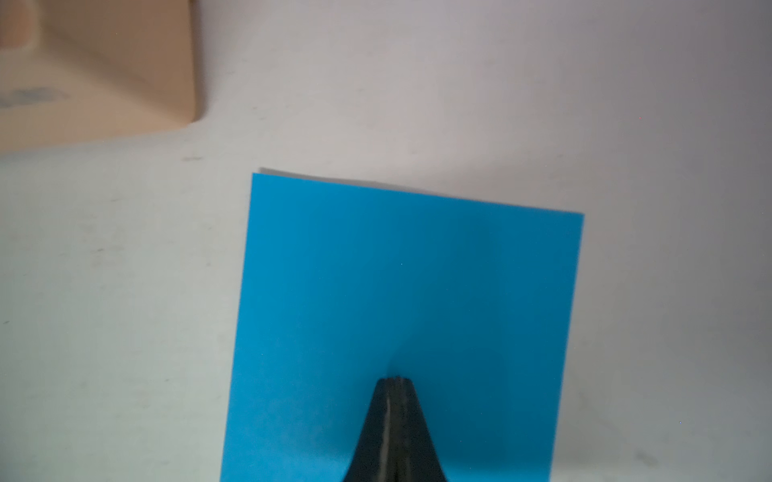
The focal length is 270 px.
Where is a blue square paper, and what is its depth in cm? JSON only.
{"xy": [424, 288], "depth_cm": 9.1}
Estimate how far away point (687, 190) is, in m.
0.09
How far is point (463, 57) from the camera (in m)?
0.09
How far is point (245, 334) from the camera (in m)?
0.10
